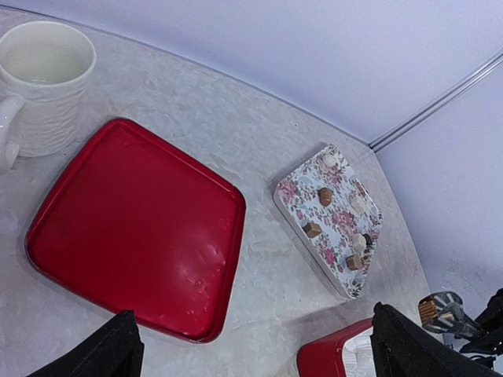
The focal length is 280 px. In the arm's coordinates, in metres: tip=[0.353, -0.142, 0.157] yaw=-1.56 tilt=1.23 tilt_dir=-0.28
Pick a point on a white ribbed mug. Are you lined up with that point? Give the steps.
White ribbed mug: at (48, 58)
Going straight down, the gripper lands at: (138, 345)
Error right in the picture ≈ -0.169 m
Error up in the picture ≈ 0.200 m
Picture right, in the arm's axes = (cos(yaw), sin(yaw)) = (cos(-1.56), sin(-1.56)) = (0.011, -1.000)
Picture up, in the arm's axes = (-sin(yaw), cos(yaw)) = (1.000, 0.011)
Move = error right × picture right + error up × picture up = -0.169 × (0.011, -1.000) + 0.200 × (1.000, 0.011) = (0.198, 0.171) m
New position = tip + move = (0.353, -0.142) + (0.198, 0.171) = (0.551, 0.029) m
Distance to move = √(0.198² + 0.171²) = 0.262 m
Lined up (within 0.02 m)? 0.262 ≥ 0.02, so no
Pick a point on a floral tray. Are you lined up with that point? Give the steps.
Floral tray: at (295, 194)
Going straight down, the gripper lands at: (138, 345)
Error right in the picture ≈ 0.201 m
Error up in the picture ≈ 0.238 m
Picture right, in the arm's axes = (cos(yaw), sin(yaw)) = (cos(-1.56), sin(-1.56)) = (0.011, -1.000)
Picture up, in the arm's axes = (-sin(yaw), cos(yaw)) = (1.000, 0.011)
Move = error right × picture right + error up × picture up = 0.201 × (0.011, -1.000) + 0.238 × (1.000, 0.011) = (0.240, -0.198) m
New position = tip + move = (0.353, -0.142) + (0.240, -0.198) = (0.593, -0.340) m
Distance to move = √(0.240² + (-0.198)²) = 0.311 m
Lined up (within 0.02 m)? 0.311 ≥ 0.02, so no
